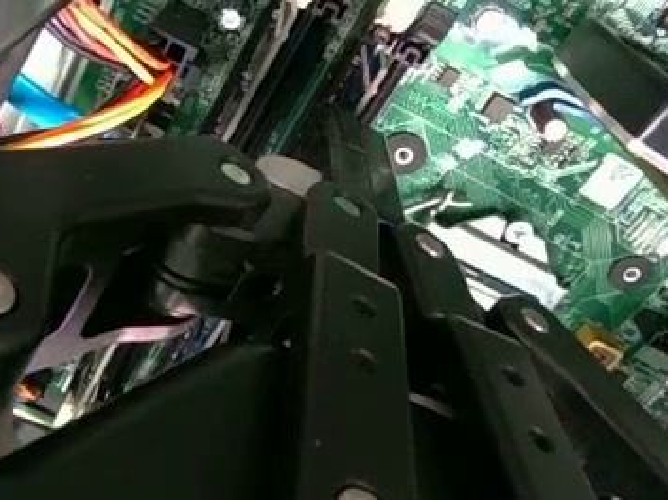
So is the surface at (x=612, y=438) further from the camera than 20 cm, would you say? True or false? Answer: False.
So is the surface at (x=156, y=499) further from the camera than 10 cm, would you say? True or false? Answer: False.
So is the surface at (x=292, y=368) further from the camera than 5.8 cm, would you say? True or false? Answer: True.
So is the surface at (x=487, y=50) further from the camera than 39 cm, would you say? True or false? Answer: False.
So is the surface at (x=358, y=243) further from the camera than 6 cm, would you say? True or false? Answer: True.
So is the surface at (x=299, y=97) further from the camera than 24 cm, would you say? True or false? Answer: False.
